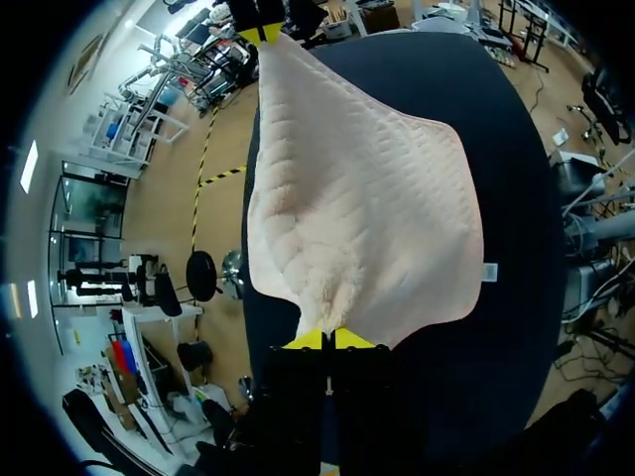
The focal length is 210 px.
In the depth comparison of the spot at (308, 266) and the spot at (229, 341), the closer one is the spot at (308, 266).
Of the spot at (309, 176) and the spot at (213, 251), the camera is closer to the spot at (309, 176).
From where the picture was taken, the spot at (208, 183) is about 1.67 meters away.
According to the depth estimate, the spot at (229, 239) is 1.51 meters from the camera.
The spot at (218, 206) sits 1.59 meters from the camera.
